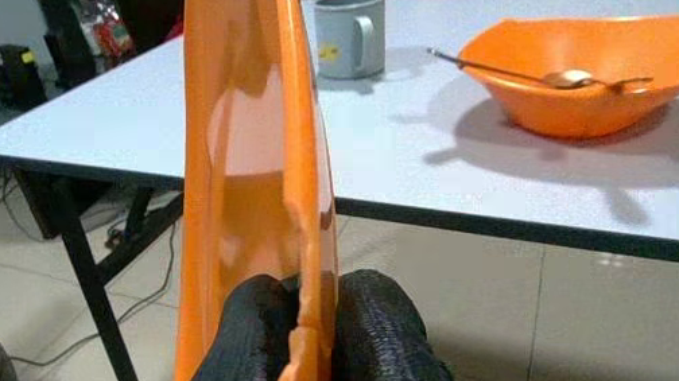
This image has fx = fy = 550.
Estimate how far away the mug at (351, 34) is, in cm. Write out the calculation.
Real size ≈ 7.2 cm
Endpoints: (317, 34), (384, 34)
Size in pixels = 384 - 317 = 67 px
Distance = focal length · real size / size in pixels = 550 · 7.2 / 67 = 59.1 cm
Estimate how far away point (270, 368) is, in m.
0.067
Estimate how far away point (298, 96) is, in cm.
7.1
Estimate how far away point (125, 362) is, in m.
0.827
